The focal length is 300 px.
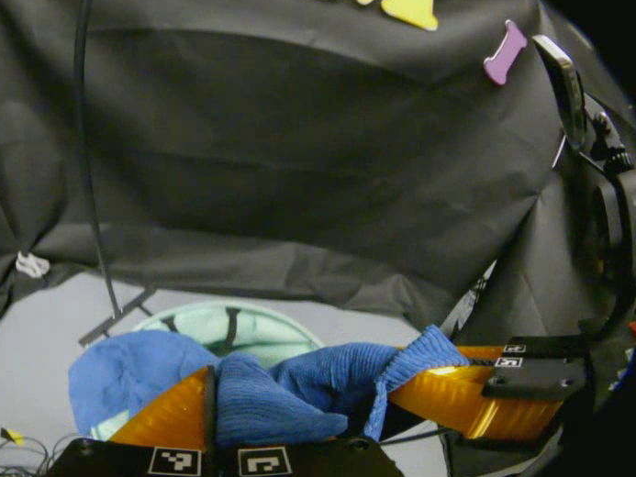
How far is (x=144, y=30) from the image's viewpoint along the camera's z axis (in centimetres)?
33.6

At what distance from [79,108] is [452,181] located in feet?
2.862

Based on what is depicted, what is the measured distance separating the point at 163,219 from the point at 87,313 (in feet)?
1.362

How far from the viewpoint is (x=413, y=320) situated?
1187 millimetres

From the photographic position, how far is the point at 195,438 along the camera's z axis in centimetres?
7.2

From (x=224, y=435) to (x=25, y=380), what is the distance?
0.854m

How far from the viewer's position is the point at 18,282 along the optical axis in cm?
54.0

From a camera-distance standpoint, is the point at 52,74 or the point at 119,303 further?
the point at 119,303

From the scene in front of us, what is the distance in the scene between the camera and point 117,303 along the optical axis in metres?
0.705

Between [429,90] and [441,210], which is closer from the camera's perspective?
[429,90]

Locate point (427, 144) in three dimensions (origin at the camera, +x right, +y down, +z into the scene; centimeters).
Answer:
(28.2, -25.0, 65.3)

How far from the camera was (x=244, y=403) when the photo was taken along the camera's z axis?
0.323 feet

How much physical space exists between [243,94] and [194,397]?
55.6 cm

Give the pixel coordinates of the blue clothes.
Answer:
(300,384)

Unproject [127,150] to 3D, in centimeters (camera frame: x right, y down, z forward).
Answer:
(-39.3, -22.3, 50.4)

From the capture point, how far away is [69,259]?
657mm

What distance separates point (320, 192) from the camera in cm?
70.1
